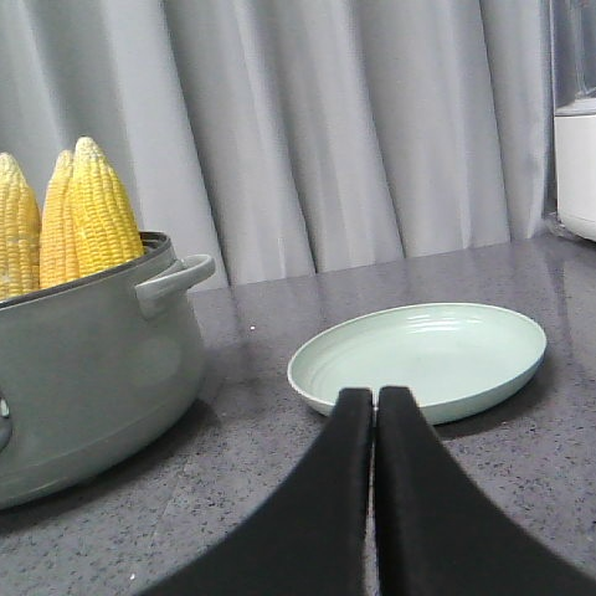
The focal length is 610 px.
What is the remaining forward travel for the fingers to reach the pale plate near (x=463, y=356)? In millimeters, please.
Around 338 millimeters.
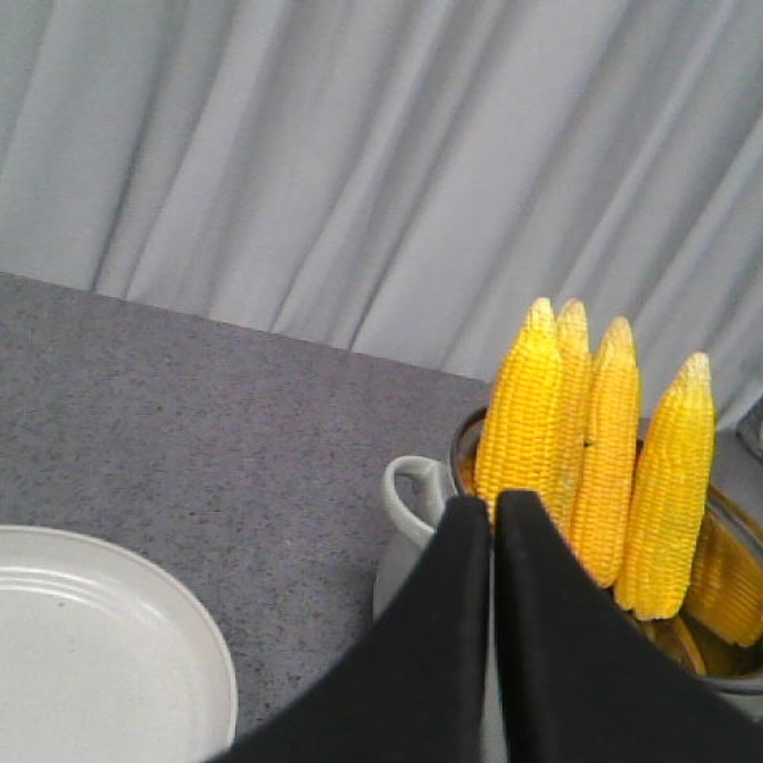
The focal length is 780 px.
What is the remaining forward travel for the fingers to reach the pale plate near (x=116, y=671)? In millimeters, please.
Around 201 millimeters.
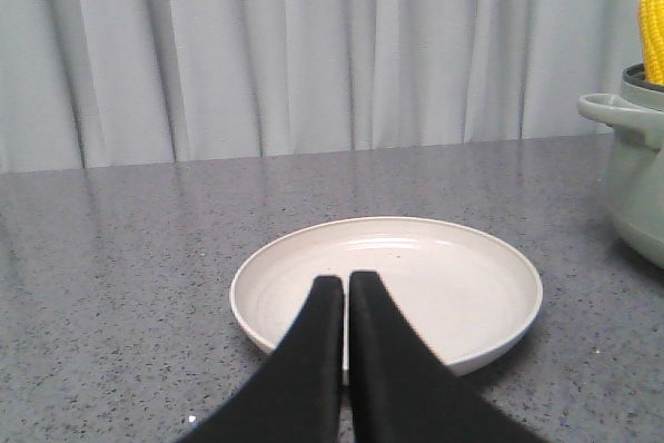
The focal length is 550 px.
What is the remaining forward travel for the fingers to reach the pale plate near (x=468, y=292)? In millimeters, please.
Around 216 millimeters.
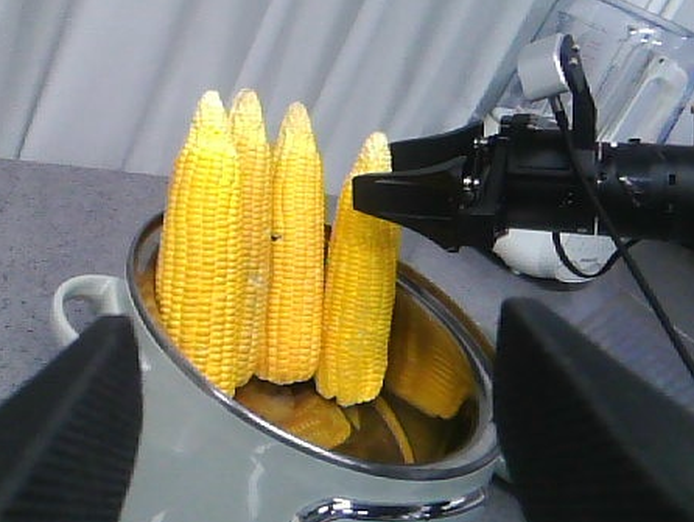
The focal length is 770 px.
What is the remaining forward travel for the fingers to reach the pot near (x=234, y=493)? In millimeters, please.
Around 169 millimeters.
